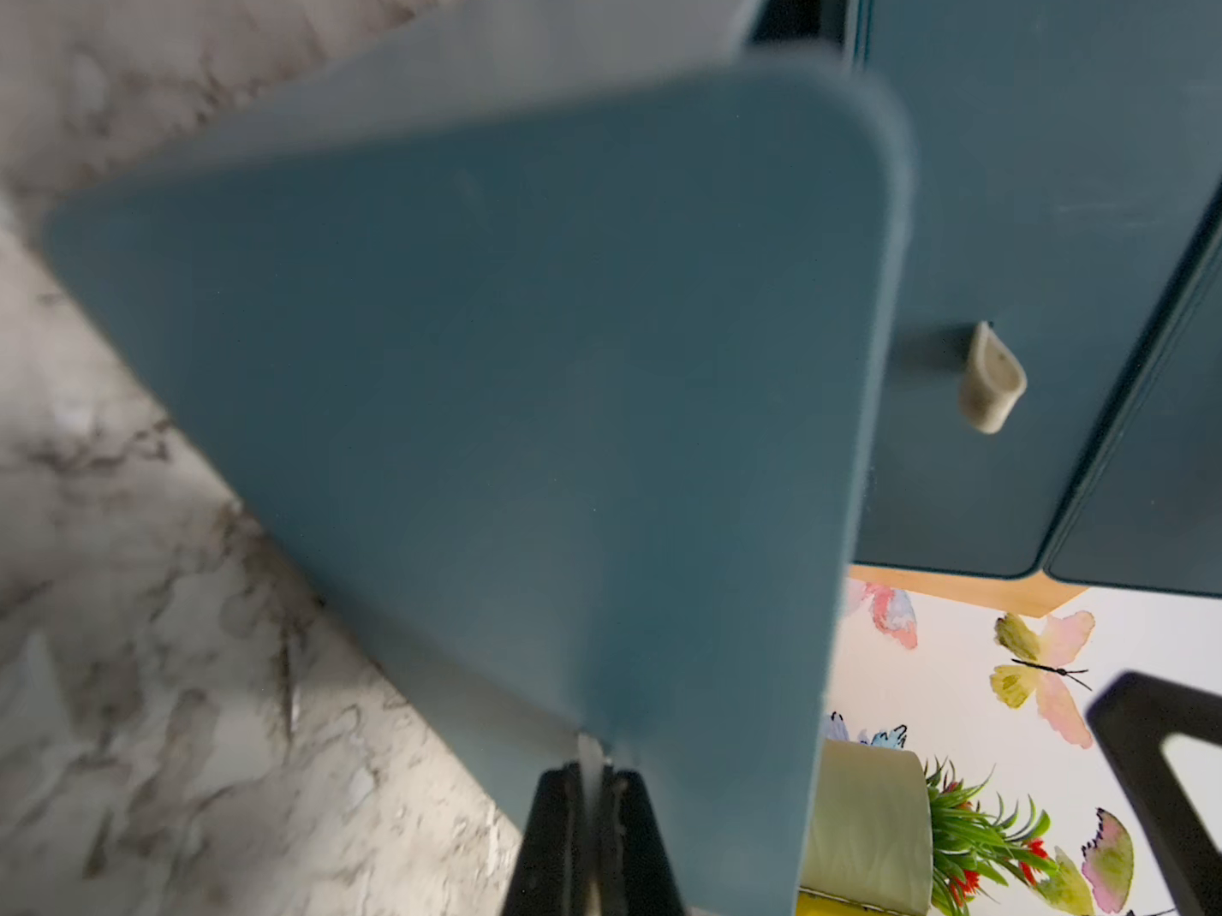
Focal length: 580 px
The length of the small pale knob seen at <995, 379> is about 0.022 m.
